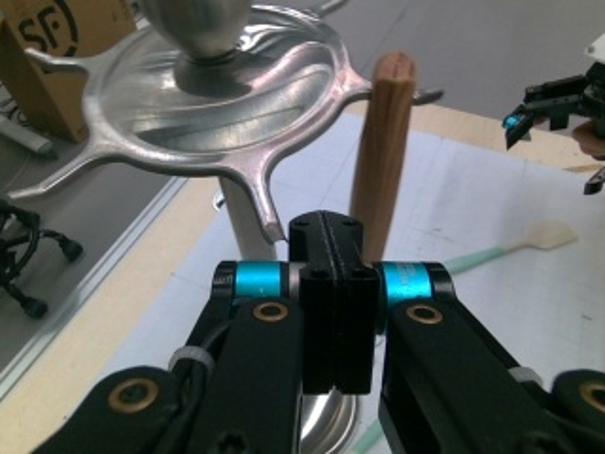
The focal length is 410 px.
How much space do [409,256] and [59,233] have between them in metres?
1.15

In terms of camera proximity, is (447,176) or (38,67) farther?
(38,67)

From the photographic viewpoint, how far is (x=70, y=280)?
125.1 centimetres

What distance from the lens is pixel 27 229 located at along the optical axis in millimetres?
1293

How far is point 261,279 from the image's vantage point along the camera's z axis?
0.09 metres

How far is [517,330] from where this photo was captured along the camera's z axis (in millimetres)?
479

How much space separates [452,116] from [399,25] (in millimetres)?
1567

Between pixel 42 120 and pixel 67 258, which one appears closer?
pixel 67 258

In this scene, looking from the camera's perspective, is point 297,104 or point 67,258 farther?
point 67,258

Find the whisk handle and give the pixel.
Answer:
[382, 142]

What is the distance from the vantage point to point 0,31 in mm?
1259

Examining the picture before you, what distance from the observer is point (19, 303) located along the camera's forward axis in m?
1.15

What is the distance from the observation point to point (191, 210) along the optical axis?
0.61 m

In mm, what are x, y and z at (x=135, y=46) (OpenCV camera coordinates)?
(-54, -58, 129)

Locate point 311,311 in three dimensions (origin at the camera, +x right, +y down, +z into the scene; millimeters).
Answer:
(2, 18, 86)

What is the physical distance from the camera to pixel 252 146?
110 mm

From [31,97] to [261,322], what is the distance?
1.83 m

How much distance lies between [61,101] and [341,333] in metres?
1.74
